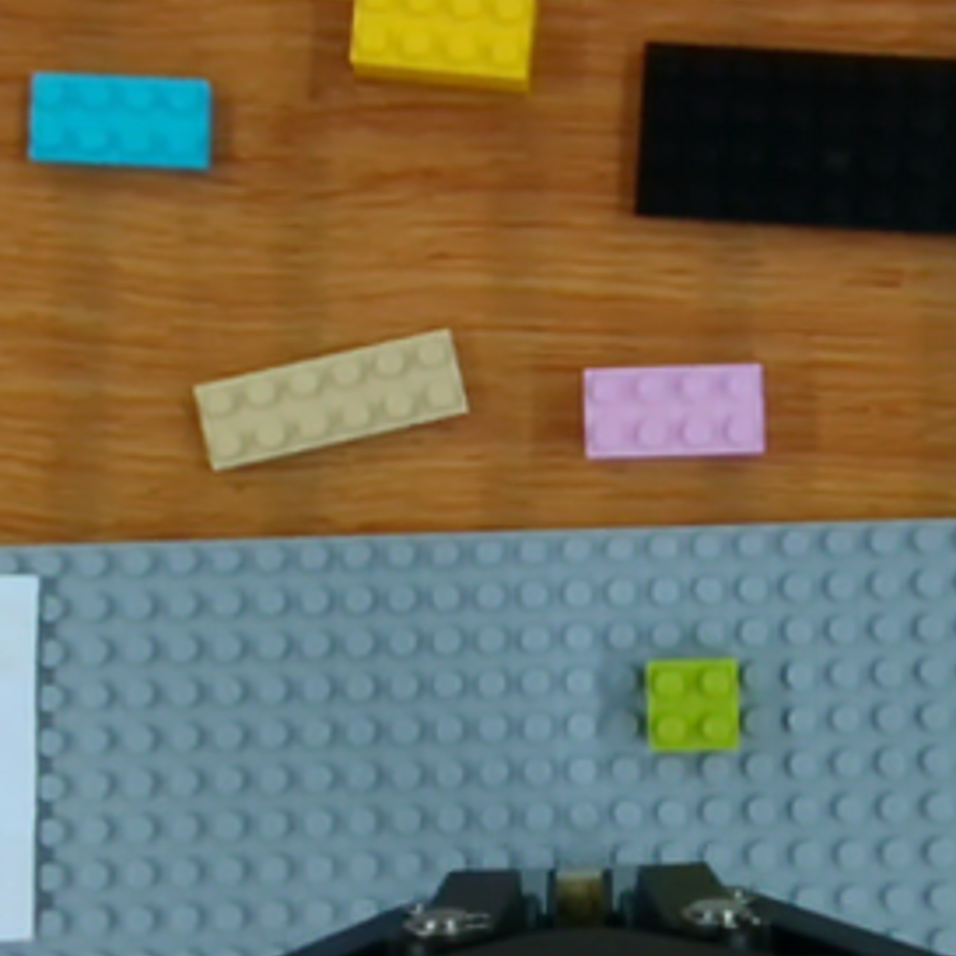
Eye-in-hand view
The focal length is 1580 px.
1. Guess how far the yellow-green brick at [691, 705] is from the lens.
around 10.9in
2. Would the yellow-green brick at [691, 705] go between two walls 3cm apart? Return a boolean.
true
